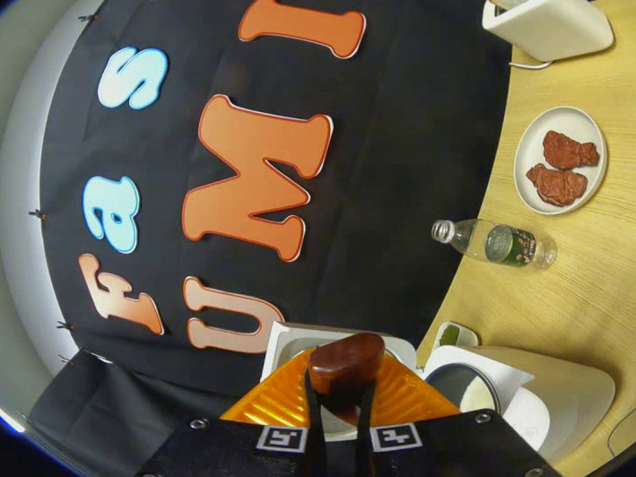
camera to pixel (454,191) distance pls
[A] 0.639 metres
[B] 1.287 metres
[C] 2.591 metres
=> [A] 0.639 metres
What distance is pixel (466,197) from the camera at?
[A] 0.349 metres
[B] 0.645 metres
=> [B] 0.645 metres
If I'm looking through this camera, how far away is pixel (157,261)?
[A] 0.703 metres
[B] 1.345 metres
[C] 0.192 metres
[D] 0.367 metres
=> [A] 0.703 metres
